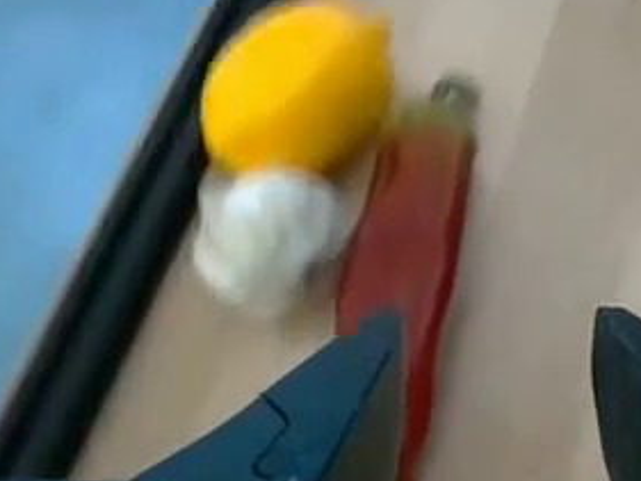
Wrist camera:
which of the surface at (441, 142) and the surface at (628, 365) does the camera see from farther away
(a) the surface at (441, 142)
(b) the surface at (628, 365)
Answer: a
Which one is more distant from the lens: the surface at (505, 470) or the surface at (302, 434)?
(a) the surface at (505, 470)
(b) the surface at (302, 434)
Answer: a
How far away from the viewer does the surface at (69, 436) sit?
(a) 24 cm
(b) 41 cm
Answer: a
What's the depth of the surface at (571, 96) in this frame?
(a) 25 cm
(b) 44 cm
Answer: a
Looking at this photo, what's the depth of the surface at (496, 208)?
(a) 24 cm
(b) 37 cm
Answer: a
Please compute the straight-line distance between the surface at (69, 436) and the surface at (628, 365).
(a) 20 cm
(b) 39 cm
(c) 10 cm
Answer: a
